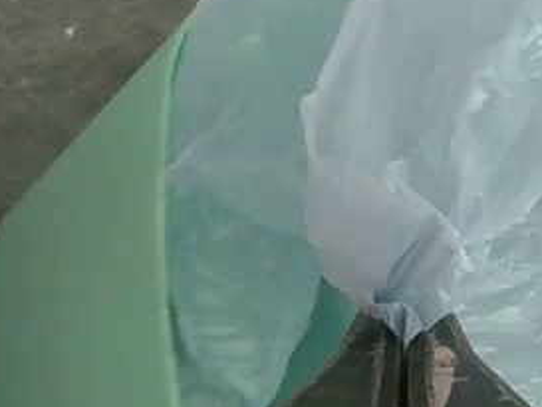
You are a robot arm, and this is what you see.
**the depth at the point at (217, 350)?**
27.3 cm.

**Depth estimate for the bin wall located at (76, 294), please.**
28.9 cm.

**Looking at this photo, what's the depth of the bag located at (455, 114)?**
15.8 cm.

